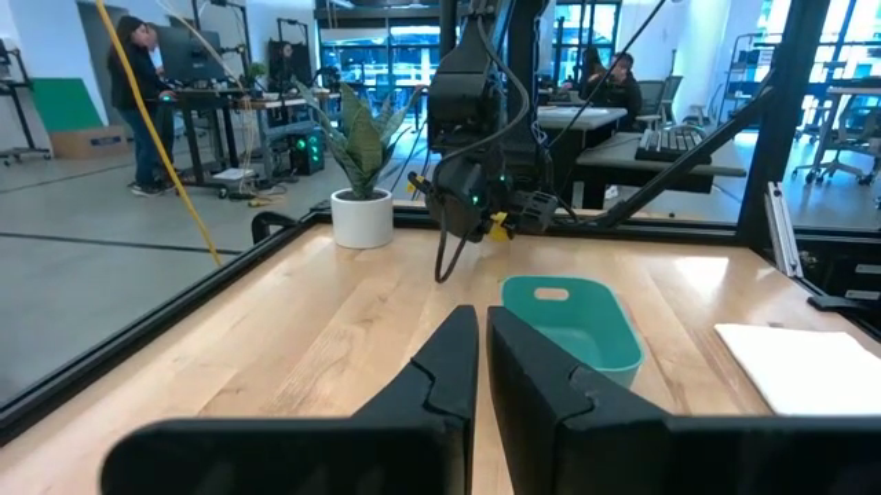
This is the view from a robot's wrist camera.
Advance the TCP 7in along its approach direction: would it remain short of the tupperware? Yes
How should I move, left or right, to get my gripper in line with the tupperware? Right
